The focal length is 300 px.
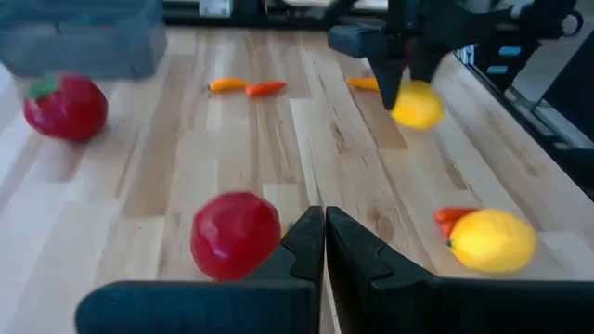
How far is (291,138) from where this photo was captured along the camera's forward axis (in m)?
0.35

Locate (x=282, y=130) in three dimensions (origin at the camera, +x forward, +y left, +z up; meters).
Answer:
(0.358, 0.019, 0.047)

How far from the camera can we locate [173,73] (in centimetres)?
41.4

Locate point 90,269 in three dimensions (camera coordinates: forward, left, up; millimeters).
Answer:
(230, 161, -77)

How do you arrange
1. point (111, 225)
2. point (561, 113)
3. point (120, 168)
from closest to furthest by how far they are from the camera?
point (111, 225) < point (120, 168) < point (561, 113)

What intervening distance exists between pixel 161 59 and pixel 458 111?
0.43 m

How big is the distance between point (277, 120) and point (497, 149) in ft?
0.90

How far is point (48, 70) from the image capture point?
374 millimetres

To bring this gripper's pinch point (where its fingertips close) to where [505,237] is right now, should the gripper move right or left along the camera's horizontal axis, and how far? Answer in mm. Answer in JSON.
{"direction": "right", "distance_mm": 152}

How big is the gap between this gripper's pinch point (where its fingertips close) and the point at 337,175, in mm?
211

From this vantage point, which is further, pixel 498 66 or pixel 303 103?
pixel 498 66

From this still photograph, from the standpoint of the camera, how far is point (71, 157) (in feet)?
0.98

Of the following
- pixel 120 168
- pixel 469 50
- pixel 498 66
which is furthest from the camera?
pixel 498 66

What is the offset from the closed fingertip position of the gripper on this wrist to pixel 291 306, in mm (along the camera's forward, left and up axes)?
(-74, 11, 3)

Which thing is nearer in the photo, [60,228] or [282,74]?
[60,228]

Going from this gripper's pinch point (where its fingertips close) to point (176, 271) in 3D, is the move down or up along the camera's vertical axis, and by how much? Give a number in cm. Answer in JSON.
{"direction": "down", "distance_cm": 6.1}

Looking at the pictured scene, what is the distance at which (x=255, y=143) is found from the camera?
0.34 meters

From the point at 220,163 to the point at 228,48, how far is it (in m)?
0.25

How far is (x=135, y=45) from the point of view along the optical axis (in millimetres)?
366

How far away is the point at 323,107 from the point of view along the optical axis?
39.5 centimetres

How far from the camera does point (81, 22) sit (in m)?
0.47

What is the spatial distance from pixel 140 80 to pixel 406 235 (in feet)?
1.24

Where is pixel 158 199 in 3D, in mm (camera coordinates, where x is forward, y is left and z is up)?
(277, 130, -28)

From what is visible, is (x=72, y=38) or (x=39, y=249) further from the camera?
(x=72, y=38)

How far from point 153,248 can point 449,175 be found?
306mm

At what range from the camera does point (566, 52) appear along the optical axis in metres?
1.84

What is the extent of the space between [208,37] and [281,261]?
511 millimetres
